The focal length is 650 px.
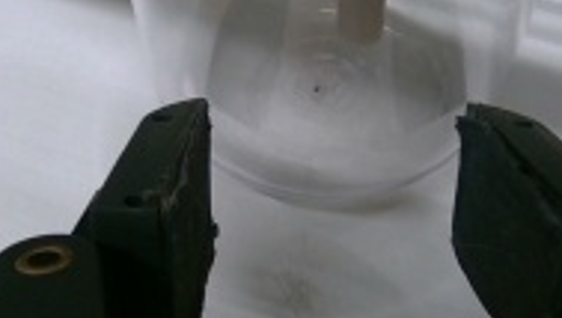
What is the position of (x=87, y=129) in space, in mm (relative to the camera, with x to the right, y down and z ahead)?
(-43, -7, 143)

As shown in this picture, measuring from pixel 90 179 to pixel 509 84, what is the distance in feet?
0.31

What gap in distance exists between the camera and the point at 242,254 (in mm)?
126

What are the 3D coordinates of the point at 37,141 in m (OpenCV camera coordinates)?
(-0.053, -0.004, 0.142)

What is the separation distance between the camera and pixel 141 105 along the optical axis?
0.14 m

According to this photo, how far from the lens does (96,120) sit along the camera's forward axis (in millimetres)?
144

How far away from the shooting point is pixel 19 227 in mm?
130

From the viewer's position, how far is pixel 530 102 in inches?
5.65

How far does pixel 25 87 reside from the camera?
0.15 m

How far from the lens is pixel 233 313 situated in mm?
120

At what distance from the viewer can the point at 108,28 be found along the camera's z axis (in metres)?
0.16

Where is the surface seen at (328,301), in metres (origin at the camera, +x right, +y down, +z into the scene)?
(0.009, 0.026, 0.120)

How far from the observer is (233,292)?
12.2cm
